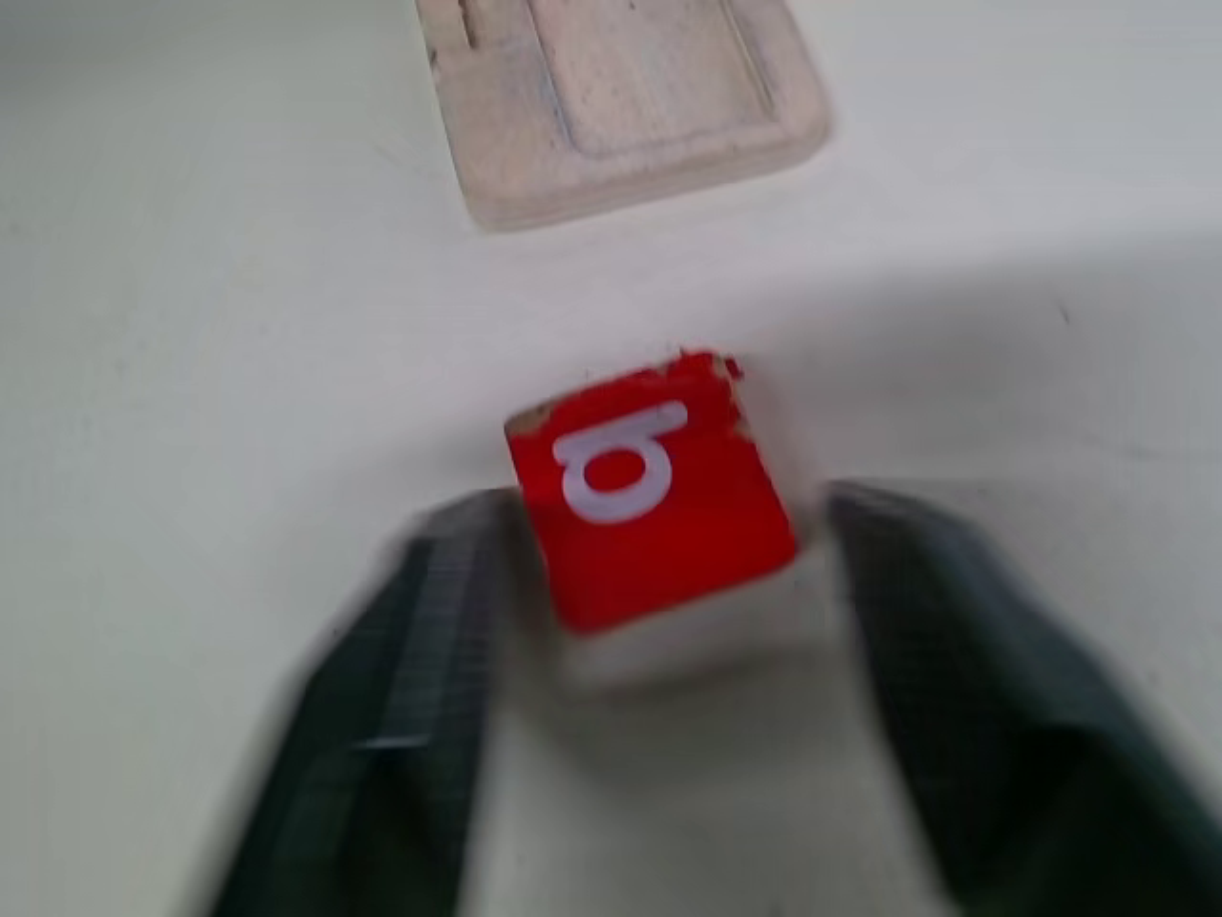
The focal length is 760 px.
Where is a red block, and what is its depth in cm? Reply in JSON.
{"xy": [655, 511], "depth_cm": 10.1}
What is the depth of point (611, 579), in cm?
9.8
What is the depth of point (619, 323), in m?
0.114
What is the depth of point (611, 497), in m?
0.102
